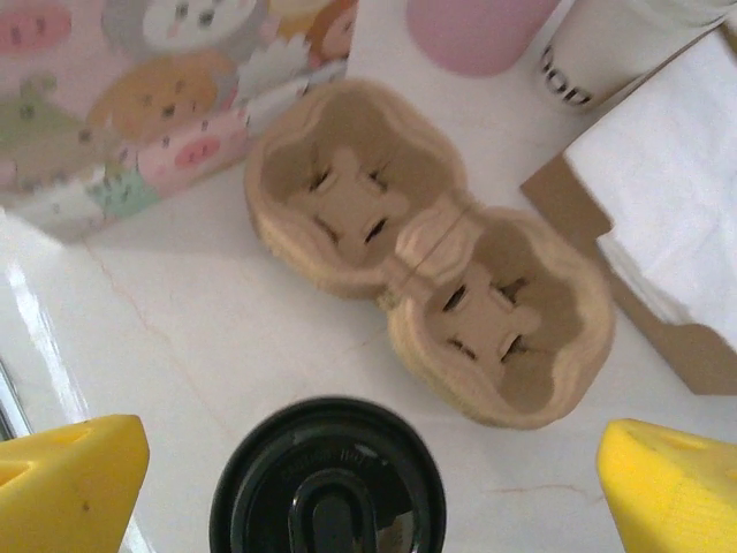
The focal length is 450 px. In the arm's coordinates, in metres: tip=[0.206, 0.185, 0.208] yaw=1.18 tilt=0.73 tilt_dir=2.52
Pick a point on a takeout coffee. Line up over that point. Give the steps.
Takeout coffee: pixel (328, 490)
Spot straight below the gripper: (327, 414)
Error right in the picture ≈ 0.001 m
Error up in the picture ≈ -0.026 m
Picture right, in the arm's axes = (cos(yaw), sin(yaw)) = (cos(1.18), sin(1.18)) = (0.381, 0.925)
Picture up, in the arm's axes = (-sin(yaw), cos(yaw)) = (-0.925, 0.381)
Move = error right × picture right + error up × picture up = 0.001 × (0.381, 0.925) + (-0.026) × (-0.925, 0.381) = (0.024, -0.009) m
Target = tip + move = (0.206, 0.185) + (0.024, -0.009) = (0.230, 0.176) m
Length of the move = √(0.024² + (-0.009)²) = 0.026 m
Lined up before moving (within 0.02 m)? 0.026 ≥ 0.02, so no
